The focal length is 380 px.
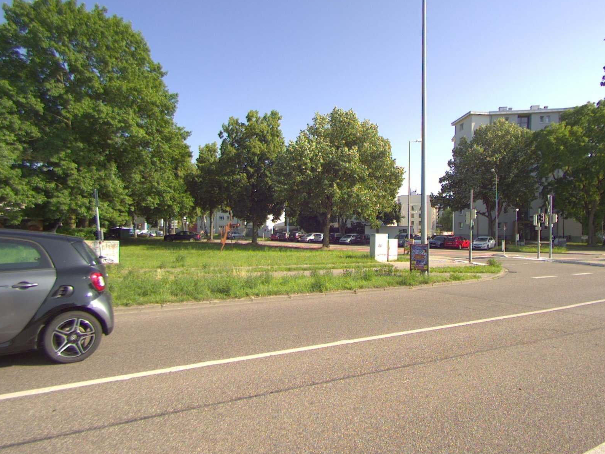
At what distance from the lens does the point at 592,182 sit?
2053 inches

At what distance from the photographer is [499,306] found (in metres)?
7.85

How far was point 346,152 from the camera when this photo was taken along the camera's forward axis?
1096 inches

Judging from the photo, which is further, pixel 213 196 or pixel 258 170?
pixel 213 196

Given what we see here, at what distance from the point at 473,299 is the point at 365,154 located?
2314 cm

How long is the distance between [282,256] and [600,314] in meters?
15.5

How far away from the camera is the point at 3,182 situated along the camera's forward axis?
30.3 meters

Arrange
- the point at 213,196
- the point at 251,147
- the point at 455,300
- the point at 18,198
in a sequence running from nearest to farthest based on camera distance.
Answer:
1. the point at 455,300
2. the point at 18,198
3. the point at 251,147
4. the point at 213,196

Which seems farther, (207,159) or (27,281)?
(207,159)

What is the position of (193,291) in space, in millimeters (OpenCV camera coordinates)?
(-2448, 1413, 8598)

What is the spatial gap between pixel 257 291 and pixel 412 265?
648 centimetres

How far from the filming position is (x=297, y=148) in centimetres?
2804

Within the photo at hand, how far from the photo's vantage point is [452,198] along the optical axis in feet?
184

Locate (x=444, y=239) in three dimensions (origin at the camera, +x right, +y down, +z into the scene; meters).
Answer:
(17.46, 1.51, 46.12)

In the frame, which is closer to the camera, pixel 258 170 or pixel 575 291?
pixel 575 291

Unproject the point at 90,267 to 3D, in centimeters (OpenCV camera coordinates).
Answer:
(-260, 48, 469)

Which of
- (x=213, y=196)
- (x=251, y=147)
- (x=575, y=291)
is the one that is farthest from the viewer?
(x=213, y=196)

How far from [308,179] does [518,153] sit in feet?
112

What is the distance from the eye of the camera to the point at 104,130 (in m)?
31.6

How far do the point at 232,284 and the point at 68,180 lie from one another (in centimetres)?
2597

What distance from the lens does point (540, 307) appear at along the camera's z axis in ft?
25.4

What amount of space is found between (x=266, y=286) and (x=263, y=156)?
3379 cm

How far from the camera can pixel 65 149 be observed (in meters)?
29.5
